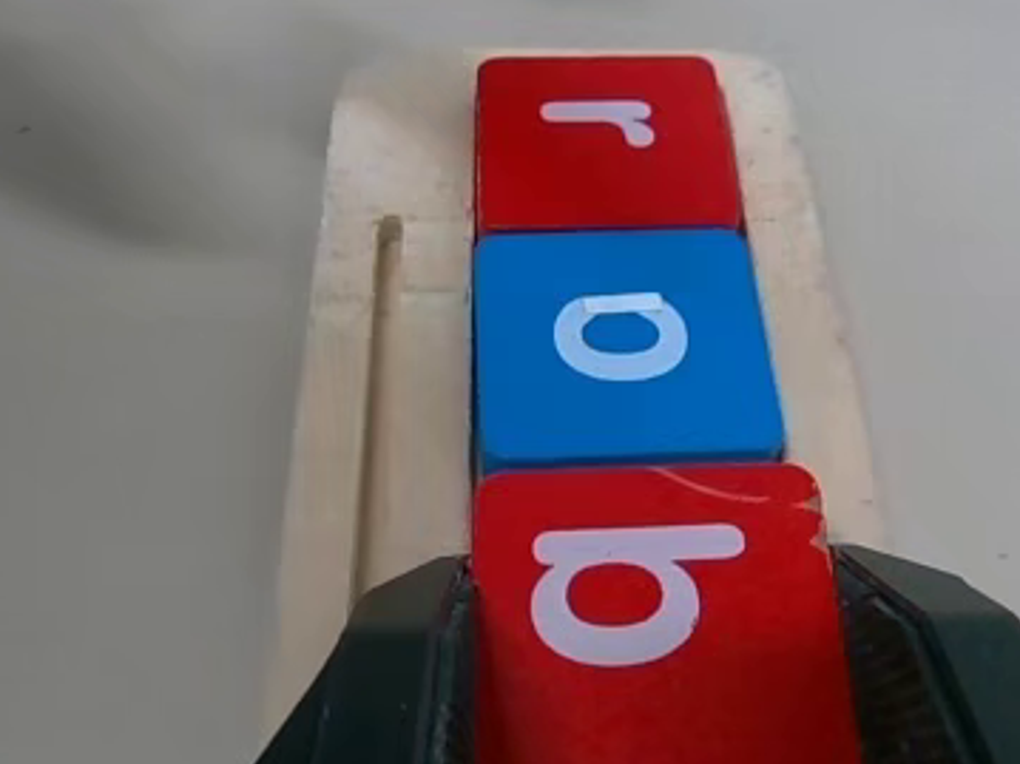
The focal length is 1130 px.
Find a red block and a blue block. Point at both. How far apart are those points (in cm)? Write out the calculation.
Red block: at (663, 685), depth: about 9.1 cm
Blue block: at (620, 345), depth: about 12.4 cm
Offset across the image: about 3.1 cm
Depth offset = 12.4 - 9.1 = 3.3 cm
Distance = sqrt(offset across the image^2 + depth offset^2) = sqrt(3.1^2 + 3.3^2) = 4.5 cm
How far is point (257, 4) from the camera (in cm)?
17.4
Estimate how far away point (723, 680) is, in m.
0.091
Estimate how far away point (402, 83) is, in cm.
16.1
